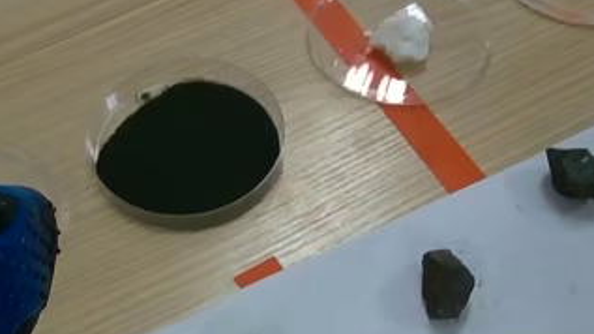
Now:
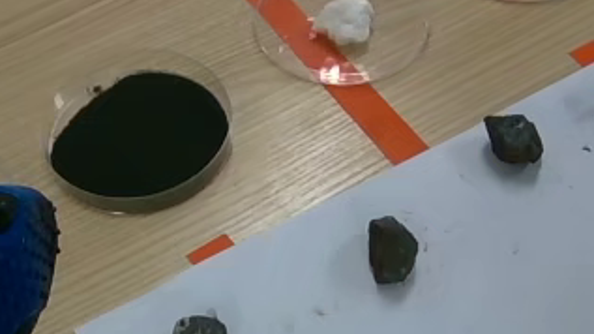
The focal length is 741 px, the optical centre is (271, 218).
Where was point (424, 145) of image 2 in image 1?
[481, 173]
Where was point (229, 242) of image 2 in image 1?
[278, 266]
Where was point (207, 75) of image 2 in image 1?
[258, 87]
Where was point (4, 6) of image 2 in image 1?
[52, 3]
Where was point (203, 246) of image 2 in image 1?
[251, 269]
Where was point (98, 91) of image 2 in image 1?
[146, 98]
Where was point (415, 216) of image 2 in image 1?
[470, 248]
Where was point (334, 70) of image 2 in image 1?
[390, 89]
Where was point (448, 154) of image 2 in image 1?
[506, 184]
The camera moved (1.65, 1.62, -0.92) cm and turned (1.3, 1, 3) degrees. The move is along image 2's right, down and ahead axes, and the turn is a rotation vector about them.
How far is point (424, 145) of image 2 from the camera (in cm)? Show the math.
Same point in image 1: (481, 173)
Lens distortion: small
Corrected for the turn = (481, 173) rotated by (-1.3, -1, -3) degrees = (465, 180)
Disparity in x = 465 − 424 = 41 px
Pixels from centre = 465 − 271 = 194 px
Depth = (focal length × move right − pixels from centre × move ahead) ÷ disparity = (741 × 1.65 − 194 × (-0.92)) ÷ 41 = (1222.65 − (-178.48)) ÷ 41 = 1401.13 ÷ 41 = 34.2 cm
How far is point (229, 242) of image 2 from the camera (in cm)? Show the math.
Same point in image 1: (278, 266)
Lens distortion: small
Corrected for the turn = (278, 266) rotated by (-1.3, -1, -3) degrees = (268, 283)
Disparity in y = 283 − 242 = 41 px
Pixels from centre = 283 − 218 = 65 px
Depth = (focal length × move down − pixels from centre × move ahead) ÷ disparity = (741 × 1.62 − 65 × (-0.92)) ÷ 41 = (1200.42 − (-59.8)) ÷ 41 = 1260.22 ÷ 41 = 30.7 cm
